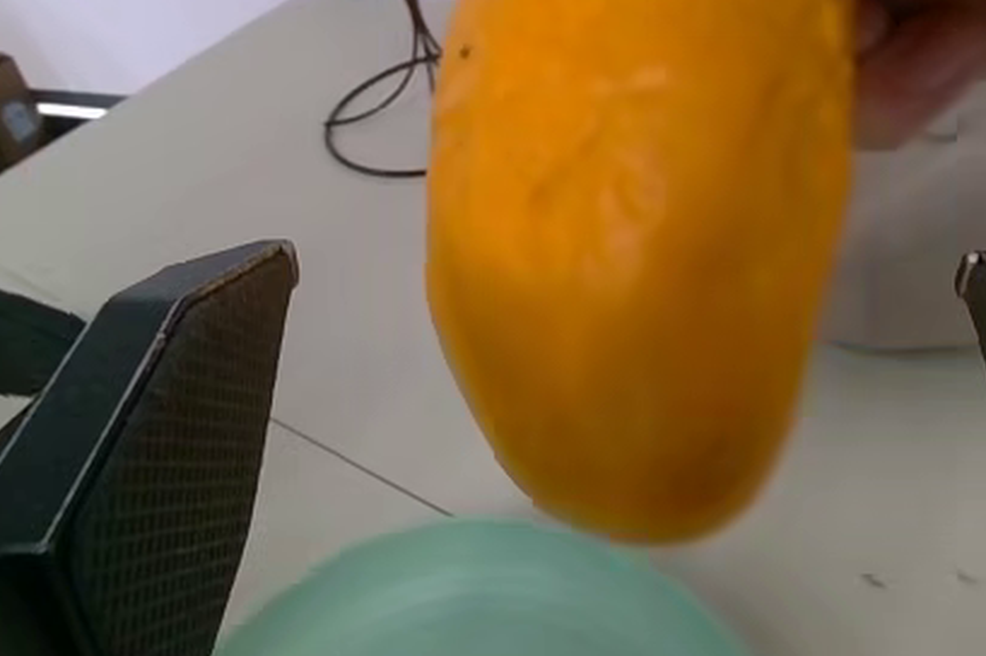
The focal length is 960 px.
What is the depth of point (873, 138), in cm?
15.0
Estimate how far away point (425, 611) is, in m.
0.324
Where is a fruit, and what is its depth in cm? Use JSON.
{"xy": [640, 179], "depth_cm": 9.0}
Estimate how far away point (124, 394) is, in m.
0.067
